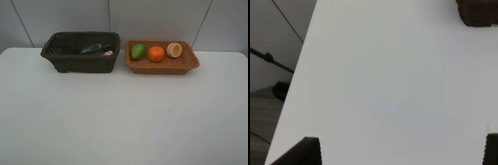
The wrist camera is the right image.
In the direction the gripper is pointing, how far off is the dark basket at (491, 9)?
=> Around 36.0 cm to go.
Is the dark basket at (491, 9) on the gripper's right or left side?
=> Right, as far as I can tell.
